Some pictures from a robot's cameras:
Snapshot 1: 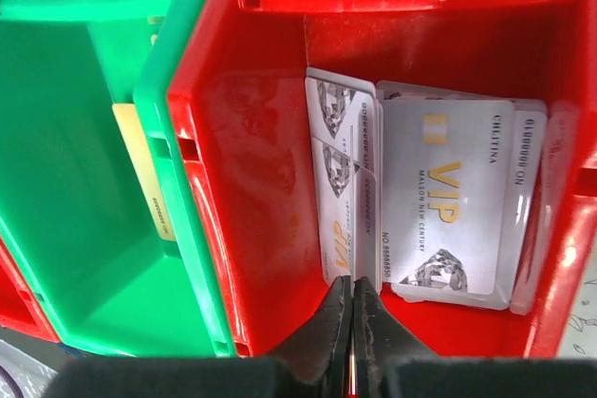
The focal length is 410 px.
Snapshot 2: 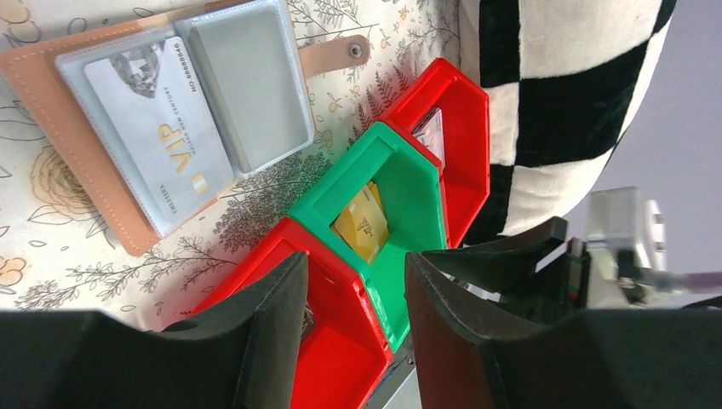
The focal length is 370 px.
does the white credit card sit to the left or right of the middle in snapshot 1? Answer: right
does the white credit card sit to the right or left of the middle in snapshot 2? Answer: left
